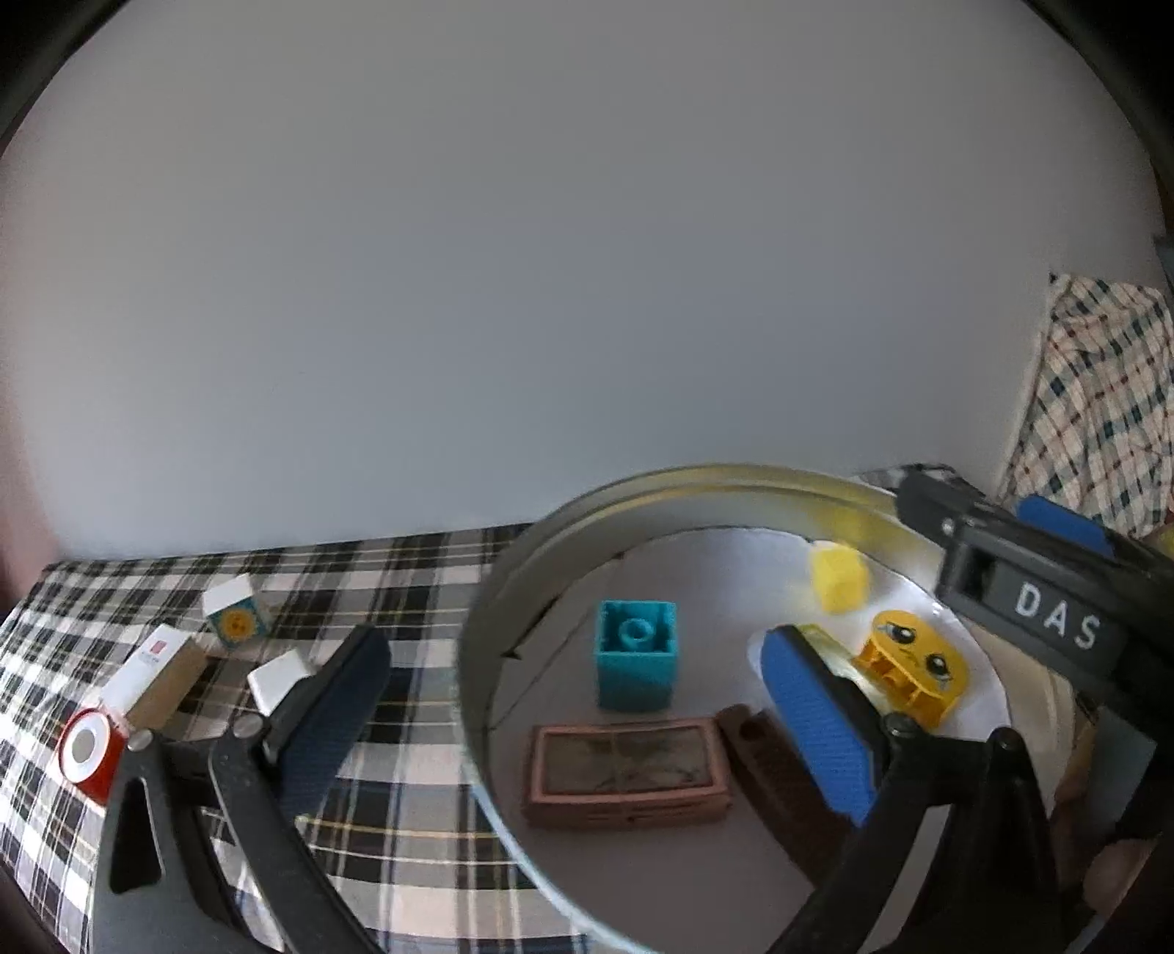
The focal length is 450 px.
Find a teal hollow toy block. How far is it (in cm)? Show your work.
Location: (633, 630)
Endpoints: (594, 655), (677, 657)
Span in pixels = sqrt((677 - 594)**2 + (657 - 655)**2) = 83 px
True span ~ 3.1 cm
Distance = focal length * true span / span in pixels = 450 * 3.1 / 83 = 16.8 cm
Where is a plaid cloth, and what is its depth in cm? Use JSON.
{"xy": [401, 836], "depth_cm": 13.0}
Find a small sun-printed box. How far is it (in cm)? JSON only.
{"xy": [238, 614], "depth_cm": 21.1}
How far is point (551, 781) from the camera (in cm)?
13.2
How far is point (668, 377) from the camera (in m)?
0.305
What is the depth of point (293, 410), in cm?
27.4
